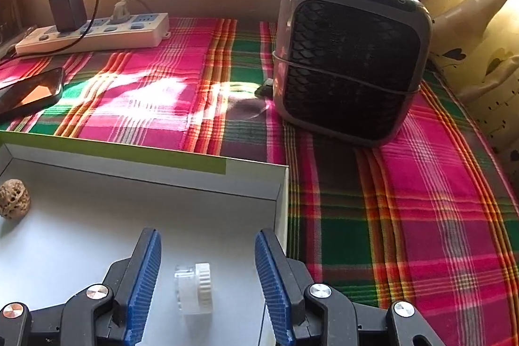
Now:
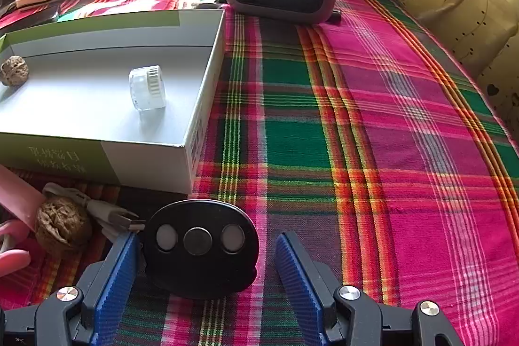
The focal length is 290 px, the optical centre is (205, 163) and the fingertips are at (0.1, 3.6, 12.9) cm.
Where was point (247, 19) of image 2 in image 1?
[299, 133]
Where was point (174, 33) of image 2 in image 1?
[218, 178]
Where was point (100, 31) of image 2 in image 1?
[121, 161]
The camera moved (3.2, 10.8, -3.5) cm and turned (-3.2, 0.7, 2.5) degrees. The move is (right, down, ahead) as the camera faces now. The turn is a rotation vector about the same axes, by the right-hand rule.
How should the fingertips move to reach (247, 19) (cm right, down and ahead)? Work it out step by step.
Same point in image 1: (299, 133)
Lens distortion: too large to triangulate
Depth ≈ 26.8 cm
Right of the camera ≈ 4.3 cm
Down from the camera ≈ -14.8 cm
From the fingertips = (right, down, depth) − fingertips = (4.3, -14.8, 26.8) − (0.1, 3.6, 12.9) = (4.2, -18.4, 13.9) cm
Between the fingers? no
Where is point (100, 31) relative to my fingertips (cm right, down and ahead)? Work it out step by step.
Same point in image 1: (121, 161)
Lens distortion: too large to triangulate
Depth ≈ 22.9 cm
Right of the camera ≈ -9.4 cm
Down from the camera ≈ -11.8 cm
From the fingertips = (right, down, depth) − fingertips = (-9.4, -11.8, 22.9) − (0.1, 3.6, 12.9) = (-9.5, -15.4, 10.0) cm
Between the fingers? no
